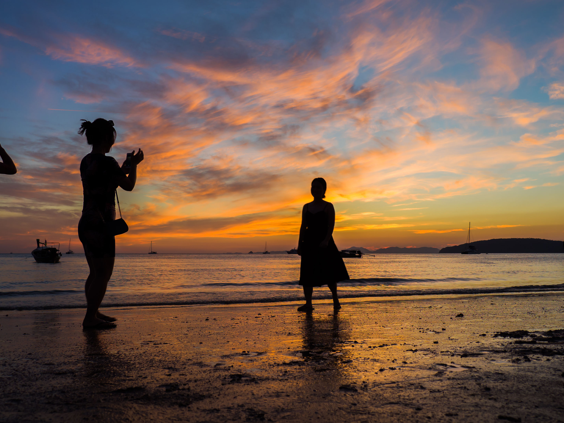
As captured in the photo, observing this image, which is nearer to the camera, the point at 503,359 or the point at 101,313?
the point at 503,359

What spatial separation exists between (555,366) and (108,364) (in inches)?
122

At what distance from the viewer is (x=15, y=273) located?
36.7 m

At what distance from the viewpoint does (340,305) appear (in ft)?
22.4

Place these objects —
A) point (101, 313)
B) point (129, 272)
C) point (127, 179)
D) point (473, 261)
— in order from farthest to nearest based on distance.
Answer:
point (473, 261)
point (129, 272)
point (101, 313)
point (127, 179)

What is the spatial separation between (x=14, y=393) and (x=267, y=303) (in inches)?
262

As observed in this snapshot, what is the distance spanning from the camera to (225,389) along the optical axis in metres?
2.20

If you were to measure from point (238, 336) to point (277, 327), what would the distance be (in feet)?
2.39

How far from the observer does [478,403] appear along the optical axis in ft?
6.57

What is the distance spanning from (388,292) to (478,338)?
23.4 feet

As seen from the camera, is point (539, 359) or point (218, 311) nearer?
point (539, 359)

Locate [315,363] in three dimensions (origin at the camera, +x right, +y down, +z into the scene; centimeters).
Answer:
(23, 110, 283)

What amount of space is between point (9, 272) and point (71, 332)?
42.7m

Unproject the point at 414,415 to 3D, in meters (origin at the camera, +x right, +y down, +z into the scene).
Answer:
(0.61, 0.95, 1.84)

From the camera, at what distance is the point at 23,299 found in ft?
33.3

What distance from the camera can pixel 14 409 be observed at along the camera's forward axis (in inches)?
73.1

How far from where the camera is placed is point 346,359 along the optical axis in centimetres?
298

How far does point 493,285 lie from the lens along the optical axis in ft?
53.3

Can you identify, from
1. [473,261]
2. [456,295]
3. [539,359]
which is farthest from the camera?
[473,261]

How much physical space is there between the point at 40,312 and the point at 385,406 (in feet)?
22.0

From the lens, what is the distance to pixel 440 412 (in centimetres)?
187

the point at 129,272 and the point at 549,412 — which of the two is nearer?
the point at 549,412

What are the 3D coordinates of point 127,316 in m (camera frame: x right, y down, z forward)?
(-2.36, 1.60, 5.85)
